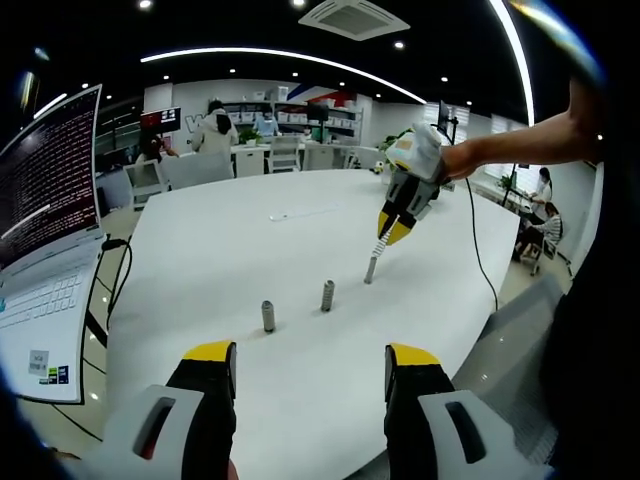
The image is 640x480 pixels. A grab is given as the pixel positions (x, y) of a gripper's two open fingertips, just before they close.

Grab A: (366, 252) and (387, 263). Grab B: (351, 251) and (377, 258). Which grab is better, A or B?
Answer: A

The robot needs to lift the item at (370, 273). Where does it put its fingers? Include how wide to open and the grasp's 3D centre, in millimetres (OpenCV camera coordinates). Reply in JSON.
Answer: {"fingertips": [[360, 254], [392, 260]], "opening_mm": 60, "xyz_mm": [112, 15, 372]}

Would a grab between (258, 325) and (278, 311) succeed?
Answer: Yes

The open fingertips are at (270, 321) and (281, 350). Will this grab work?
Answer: No

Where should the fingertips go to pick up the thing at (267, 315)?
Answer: [[259, 329], [277, 308]]

